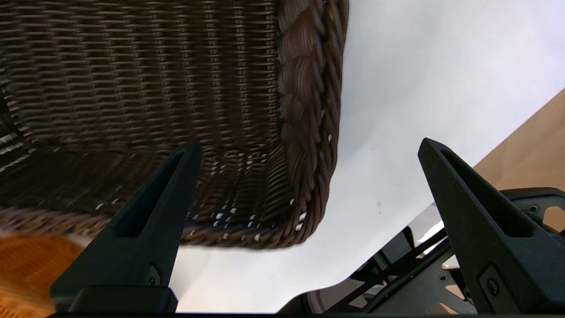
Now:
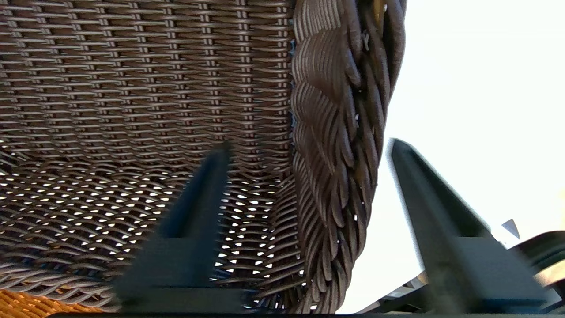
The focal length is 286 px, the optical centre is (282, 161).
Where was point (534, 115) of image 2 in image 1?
[470, 96]
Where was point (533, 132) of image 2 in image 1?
[472, 111]
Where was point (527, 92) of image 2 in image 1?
[462, 78]
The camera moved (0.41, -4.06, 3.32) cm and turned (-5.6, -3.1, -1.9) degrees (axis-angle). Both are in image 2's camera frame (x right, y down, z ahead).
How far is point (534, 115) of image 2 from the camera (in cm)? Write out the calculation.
In image 1: (470, 96)
Lens distortion: small
With the camera's turn undone = (470, 96) rotated by (5.6, 3.1, 1.9) degrees = (501, 70)
Disparity in y = 70 - 115 = -45 px
Pixels from centre = 70 - 161 = -91 px
Depth = (focal length · move down - pixels from centre · move ahead) / disparity = (286 · (-4.06) - (-91) · 3.32) / (-45) = (-1161.16 - (-302.12)) / (-45) = -859.04 / (-45) = 19.1 cm
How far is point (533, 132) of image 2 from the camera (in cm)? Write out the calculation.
In image 1: (472, 111)
Lens distortion: small
With the camera's turn undone = (472, 111) rotated by (5.6, 3.1, 1.9) degrees = (502, 86)
Disparity in y = 86 - 132 = -46 px
Pixels from centre = 86 - 161 = -75 px
Depth = (focal length · move down - pixels from centre · move ahead) / disparity = (286 · (-4.06) - (-75) · 3.32) / (-46) = (-1161.16 - (-249)) / (-46) = -912.16 / (-46) = 19.8 cm
